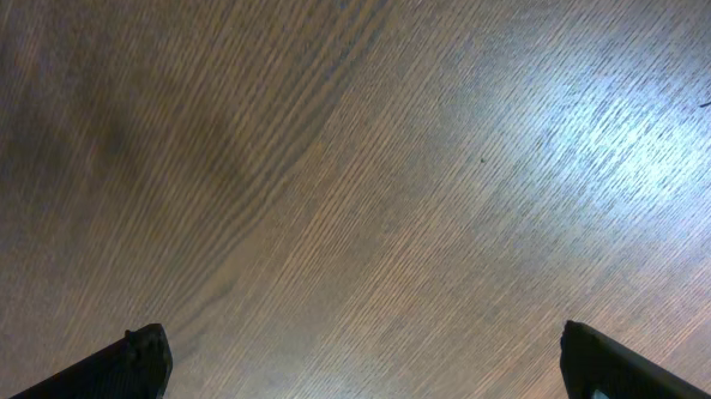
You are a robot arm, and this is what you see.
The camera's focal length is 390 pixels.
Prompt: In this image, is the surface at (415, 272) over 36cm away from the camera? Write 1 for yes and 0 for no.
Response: 0

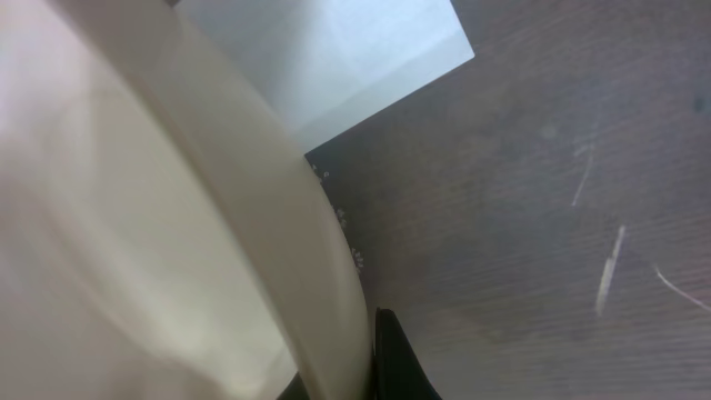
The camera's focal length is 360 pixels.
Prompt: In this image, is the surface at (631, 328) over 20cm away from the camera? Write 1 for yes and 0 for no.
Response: 0

